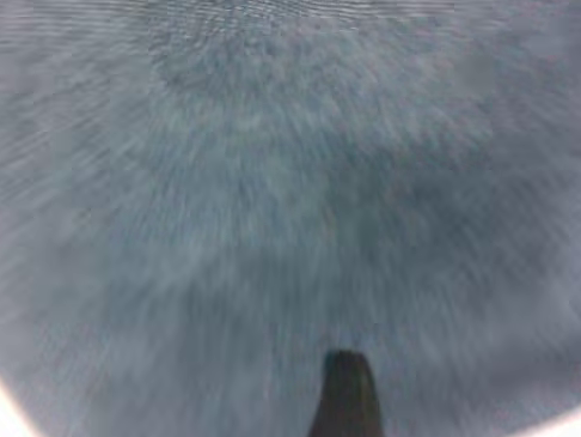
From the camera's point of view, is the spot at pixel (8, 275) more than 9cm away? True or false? True
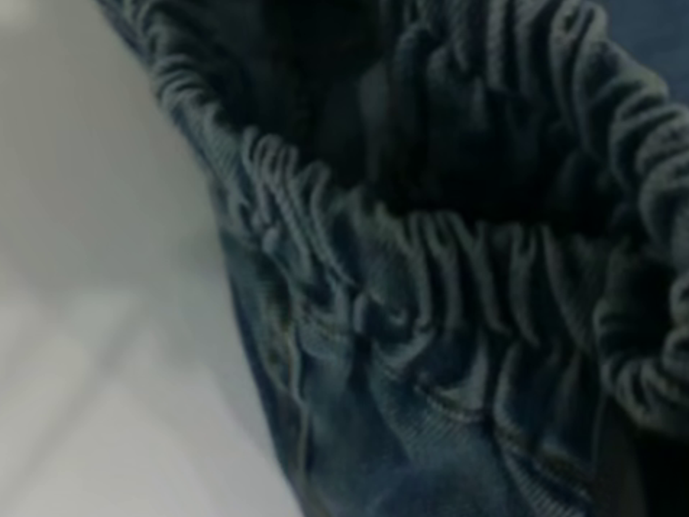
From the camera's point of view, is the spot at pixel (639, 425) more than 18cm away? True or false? False
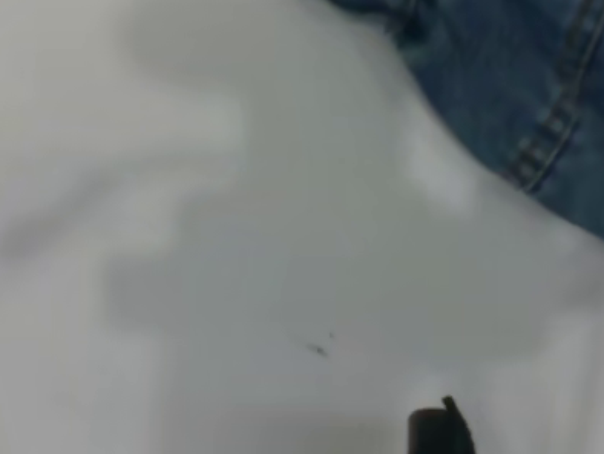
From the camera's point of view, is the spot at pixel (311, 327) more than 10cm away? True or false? True
